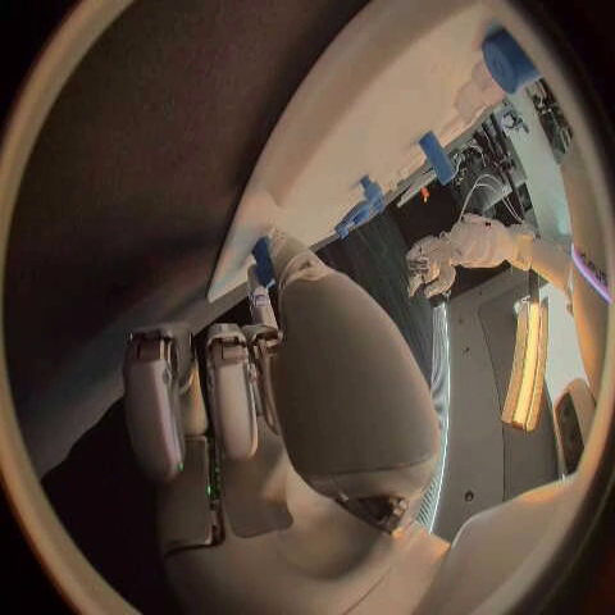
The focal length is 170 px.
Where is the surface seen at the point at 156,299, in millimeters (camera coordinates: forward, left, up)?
(88, 94, 4)

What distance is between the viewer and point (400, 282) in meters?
1.687

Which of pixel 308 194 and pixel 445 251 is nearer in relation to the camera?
pixel 308 194

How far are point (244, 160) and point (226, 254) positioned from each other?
5.6cm

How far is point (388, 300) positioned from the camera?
4.609 ft

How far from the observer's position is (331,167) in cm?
6.8

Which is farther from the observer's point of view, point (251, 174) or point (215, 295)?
point (215, 295)

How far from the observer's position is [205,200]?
0.208 ft

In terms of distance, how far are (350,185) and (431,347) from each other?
2556mm

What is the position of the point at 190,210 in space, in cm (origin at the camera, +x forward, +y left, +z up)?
(6.1, 4.9, 3.3)

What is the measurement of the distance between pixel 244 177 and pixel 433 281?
1.476 feet

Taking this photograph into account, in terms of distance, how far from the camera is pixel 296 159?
0.058 metres

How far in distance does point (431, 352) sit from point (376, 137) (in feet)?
8.275

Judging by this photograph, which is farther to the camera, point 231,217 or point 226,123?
point 231,217

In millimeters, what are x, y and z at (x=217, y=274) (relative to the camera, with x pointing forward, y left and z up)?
(121, 65, 20)

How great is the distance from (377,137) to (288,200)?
54 millimetres

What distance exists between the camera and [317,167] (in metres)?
0.062

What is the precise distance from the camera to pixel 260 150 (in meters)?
0.061

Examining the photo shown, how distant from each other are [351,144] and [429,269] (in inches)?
16.36

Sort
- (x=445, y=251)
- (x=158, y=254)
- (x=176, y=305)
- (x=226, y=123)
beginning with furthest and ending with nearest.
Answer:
(x=445, y=251) > (x=176, y=305) > (x=158, y=254) > (x=226, y=123)

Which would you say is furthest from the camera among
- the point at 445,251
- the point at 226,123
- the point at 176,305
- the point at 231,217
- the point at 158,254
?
the point at 445,251

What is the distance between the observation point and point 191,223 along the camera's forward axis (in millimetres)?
68

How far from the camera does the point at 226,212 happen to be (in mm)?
80
